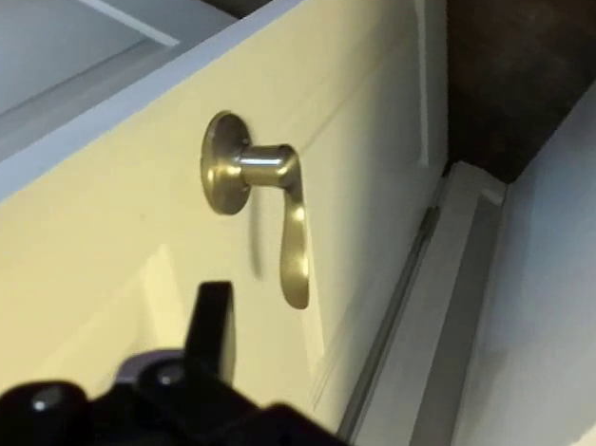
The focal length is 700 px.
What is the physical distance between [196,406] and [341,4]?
610mm

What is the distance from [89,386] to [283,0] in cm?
37.1

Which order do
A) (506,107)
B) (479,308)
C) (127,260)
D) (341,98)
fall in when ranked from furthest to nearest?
(506,107) → (479,308) → (341,98) → (127,260)

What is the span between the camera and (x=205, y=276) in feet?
1.447

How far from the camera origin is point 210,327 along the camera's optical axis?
133 millimetres

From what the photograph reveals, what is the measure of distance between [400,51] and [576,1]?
45.3 cm

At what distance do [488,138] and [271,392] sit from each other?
0.952m

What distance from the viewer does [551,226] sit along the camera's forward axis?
960 millimetres

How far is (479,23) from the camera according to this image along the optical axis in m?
1.275

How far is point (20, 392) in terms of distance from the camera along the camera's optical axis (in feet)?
0.349

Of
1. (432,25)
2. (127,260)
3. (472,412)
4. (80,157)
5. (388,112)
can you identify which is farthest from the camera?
(432,25)

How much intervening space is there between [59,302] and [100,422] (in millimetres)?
214

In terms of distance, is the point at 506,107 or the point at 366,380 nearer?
the point at 366,380

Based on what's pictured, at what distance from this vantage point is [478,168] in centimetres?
141.4

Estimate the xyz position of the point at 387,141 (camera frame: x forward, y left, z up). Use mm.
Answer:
(898, -114, 104)

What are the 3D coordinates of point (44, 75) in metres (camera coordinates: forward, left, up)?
(1.001, 0.362, 0.211)

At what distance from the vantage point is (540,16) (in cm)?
123.7

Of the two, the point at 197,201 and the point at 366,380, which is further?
the point at 366,380

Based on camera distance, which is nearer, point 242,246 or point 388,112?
point 242,246

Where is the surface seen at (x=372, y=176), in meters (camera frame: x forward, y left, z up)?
(0.833, -0.088, 0.055)

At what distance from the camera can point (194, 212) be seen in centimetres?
42.2

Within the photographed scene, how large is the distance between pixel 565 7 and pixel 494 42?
0.129m

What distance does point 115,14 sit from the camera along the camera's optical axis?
1.234m
